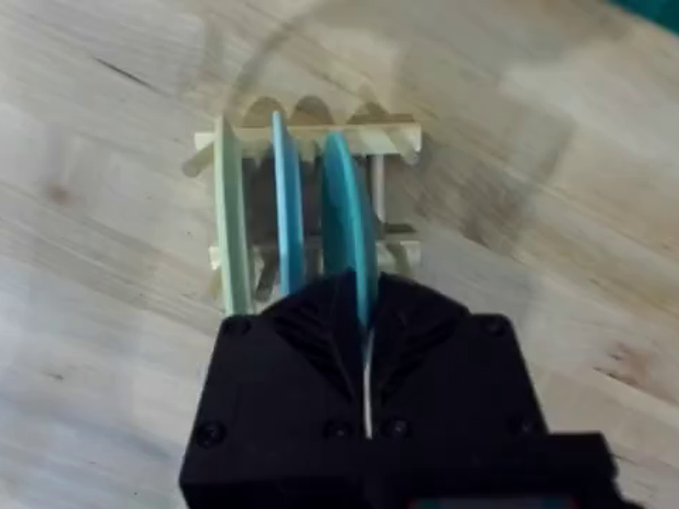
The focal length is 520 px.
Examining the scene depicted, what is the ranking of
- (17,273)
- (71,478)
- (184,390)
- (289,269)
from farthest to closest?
(71,478)
(184,390)
(17,273)
(289,269)

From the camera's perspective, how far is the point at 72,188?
31.4 centimetres

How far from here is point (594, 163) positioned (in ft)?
1.000

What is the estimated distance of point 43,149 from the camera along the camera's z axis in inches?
12.04

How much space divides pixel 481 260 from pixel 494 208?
35 millimetres

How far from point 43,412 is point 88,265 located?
0.402ft

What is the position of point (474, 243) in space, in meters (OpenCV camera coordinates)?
(0.086, -0.007, 0.324)

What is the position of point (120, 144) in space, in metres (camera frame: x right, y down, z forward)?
(-0.126, -0.064, 0.305)

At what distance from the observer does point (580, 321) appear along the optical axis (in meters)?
0.344

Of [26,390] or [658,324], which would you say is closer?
[658,324]

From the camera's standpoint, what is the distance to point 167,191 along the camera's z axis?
31.4 cm

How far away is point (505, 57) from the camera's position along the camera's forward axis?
0.934 ft

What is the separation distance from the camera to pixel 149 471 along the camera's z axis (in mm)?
392

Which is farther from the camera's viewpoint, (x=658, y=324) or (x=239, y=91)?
(x=658, y=324)

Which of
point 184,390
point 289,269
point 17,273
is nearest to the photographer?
point 289,269

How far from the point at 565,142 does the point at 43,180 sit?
31.0 centimetres

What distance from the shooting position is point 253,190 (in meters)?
0.310

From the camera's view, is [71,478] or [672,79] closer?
[672,79]

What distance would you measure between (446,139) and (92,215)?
0.218 metres

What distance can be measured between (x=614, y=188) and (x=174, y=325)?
0.293 meters

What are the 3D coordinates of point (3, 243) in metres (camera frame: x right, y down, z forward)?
(-0.206, -0.007, 0.327)

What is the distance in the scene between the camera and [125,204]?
0.317m

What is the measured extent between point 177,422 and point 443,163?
25.8 cm
